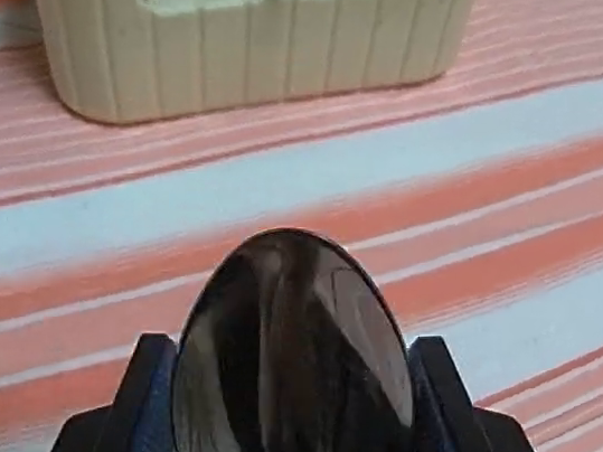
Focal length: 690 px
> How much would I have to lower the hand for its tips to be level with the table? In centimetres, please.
5.4
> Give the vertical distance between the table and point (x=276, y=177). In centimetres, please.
0.0
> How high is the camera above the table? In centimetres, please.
17.8
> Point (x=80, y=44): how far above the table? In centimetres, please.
3.5
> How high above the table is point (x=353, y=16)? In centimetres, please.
3.5
